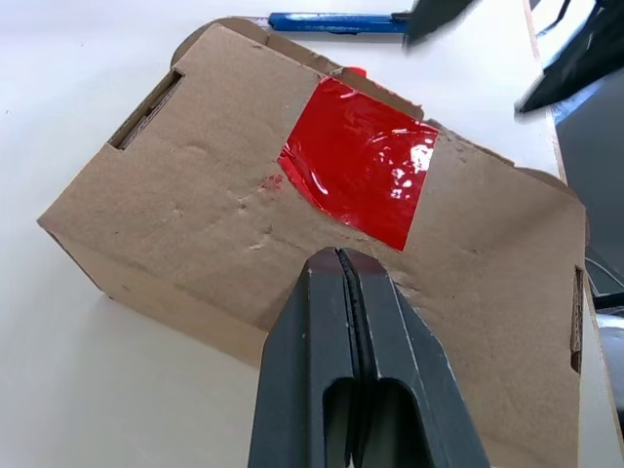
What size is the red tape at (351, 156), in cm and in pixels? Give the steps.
True span: about 4.5 cm
Edge pixels: (293, 128), (420, 191)
Span in pixels = sqrt((420 - 293)^2 + (191 - 128)^2) = 142 px
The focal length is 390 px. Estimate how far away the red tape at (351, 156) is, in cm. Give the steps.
Distance from the camera = focal length * true span / span in pixels = 390 * 4.5 / 142 = 12.4 cm
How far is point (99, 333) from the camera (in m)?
0.116
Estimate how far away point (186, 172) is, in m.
0.107
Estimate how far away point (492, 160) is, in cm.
13.8
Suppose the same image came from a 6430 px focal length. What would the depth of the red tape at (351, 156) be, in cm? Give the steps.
Distance from the camera = focal length * true span / span in pixels = 6430 * 4.5 / 142 = 203.8 cm
